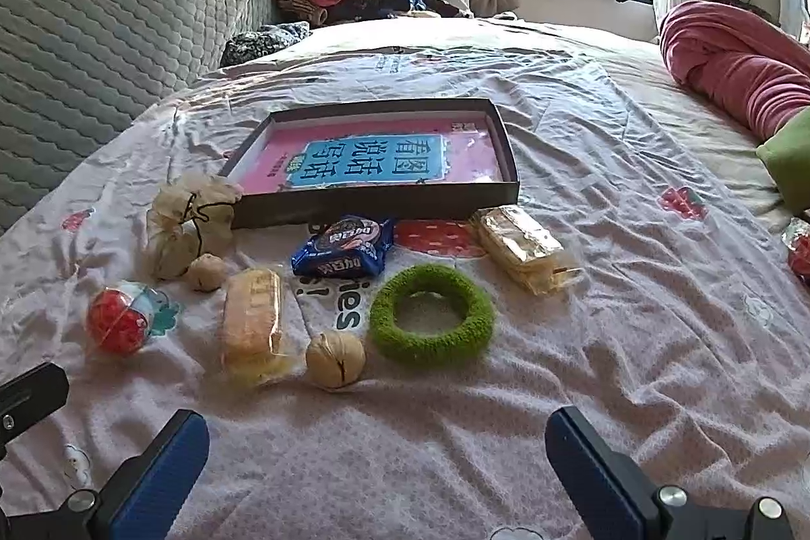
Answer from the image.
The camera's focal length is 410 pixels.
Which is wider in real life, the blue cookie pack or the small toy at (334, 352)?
The blue cookie pack
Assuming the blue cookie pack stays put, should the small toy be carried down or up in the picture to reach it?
Up
